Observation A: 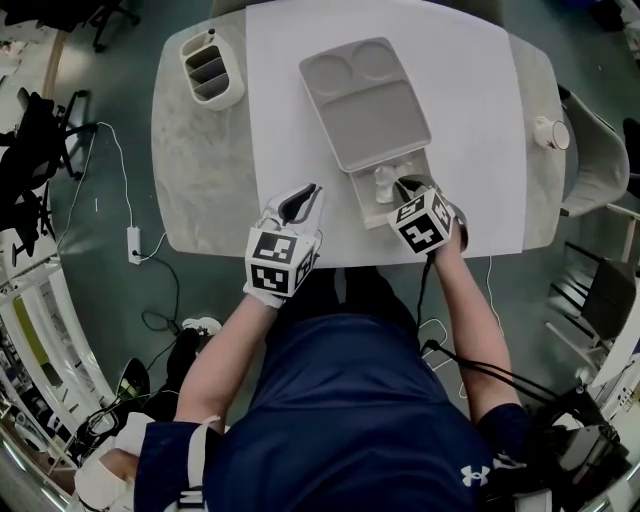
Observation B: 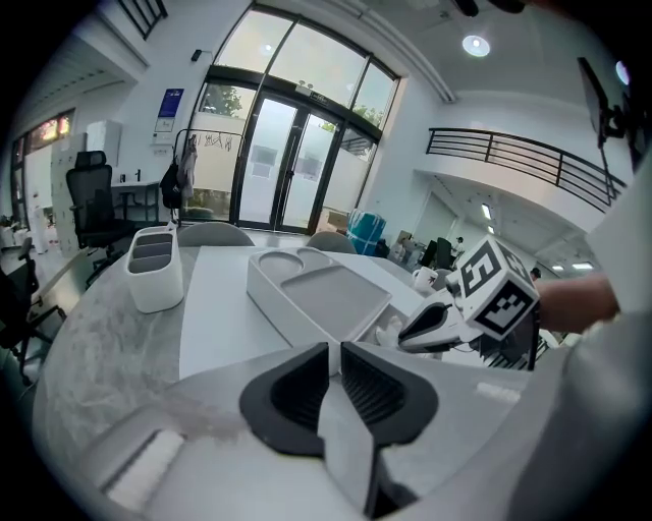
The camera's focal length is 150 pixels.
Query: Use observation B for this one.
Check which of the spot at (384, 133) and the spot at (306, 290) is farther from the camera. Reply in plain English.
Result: That would be the spot at (384, 133).
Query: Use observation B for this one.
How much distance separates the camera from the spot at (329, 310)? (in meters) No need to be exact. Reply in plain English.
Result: The spot at (329, 310) sits about 0.2 metres away.
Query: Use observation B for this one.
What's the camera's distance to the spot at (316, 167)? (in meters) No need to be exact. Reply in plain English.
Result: About 2.5 metres.
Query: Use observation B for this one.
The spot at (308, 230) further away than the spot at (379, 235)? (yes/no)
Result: Yes.
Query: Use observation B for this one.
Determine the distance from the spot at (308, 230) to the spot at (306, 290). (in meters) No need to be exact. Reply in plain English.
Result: It comes to 3.0 metres.
